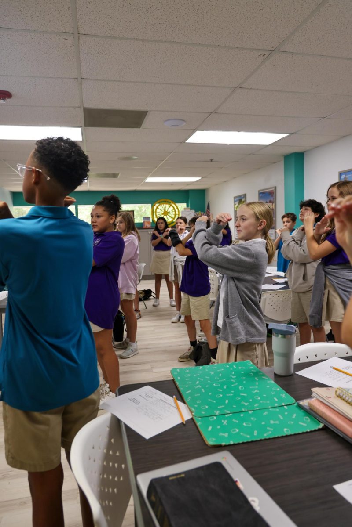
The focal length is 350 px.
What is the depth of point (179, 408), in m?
0.992
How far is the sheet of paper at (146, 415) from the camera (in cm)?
101.2
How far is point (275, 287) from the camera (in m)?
3.465
